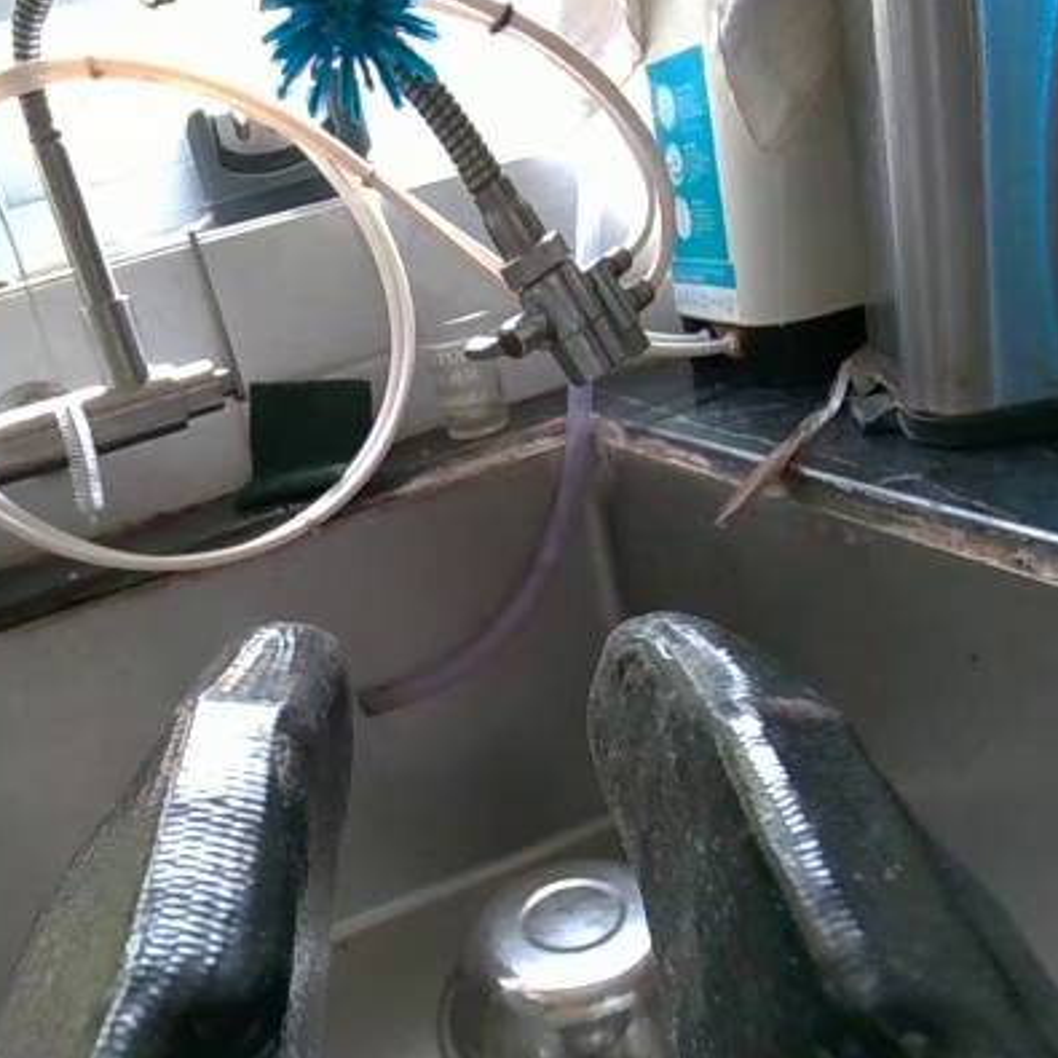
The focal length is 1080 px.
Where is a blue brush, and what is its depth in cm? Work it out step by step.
Location: (349, 28)
Opposite edges: (266, 37), (432, 37)
Span in the image = 432 - 266 = 166 px
Physical span ~ 5.3 cm
Distance from the camera = focal length * physical span / span in the image = 1080 * 5.3 / 166 = 34.5 cm
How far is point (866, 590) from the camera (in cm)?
36.3
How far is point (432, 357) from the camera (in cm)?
54.3
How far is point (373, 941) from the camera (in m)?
0.559
